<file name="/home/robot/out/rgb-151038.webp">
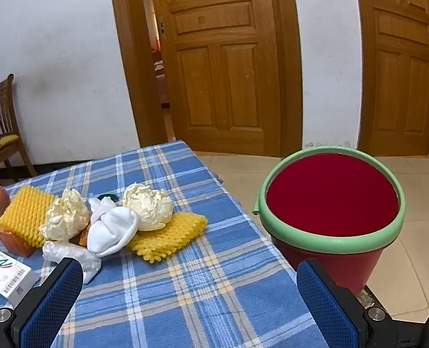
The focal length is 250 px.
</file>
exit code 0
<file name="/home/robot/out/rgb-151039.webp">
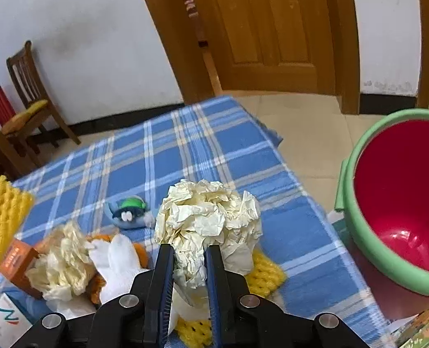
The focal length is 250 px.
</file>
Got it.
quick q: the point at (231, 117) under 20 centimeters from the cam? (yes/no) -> No
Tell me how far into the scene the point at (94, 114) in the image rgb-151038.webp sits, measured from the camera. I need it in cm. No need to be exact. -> 150 centimeters
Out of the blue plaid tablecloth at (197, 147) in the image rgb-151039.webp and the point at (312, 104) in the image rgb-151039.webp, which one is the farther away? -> The point at (312, 104) in the image rgb-151039.webp
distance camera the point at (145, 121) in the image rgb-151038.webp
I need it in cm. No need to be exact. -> 148 centimeters
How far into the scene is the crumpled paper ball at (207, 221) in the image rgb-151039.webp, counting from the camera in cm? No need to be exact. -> 12 centimeters
